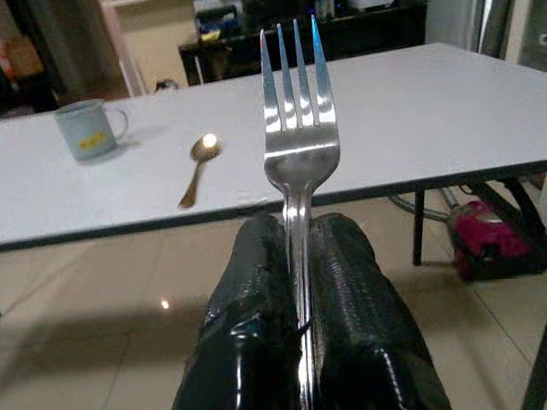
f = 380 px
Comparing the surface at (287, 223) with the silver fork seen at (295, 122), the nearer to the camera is the surface at (287, 223).
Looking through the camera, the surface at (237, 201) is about 43.5cm away.
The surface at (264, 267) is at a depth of 7.1cm.
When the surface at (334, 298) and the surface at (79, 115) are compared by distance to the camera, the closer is the surface at (334, 298).
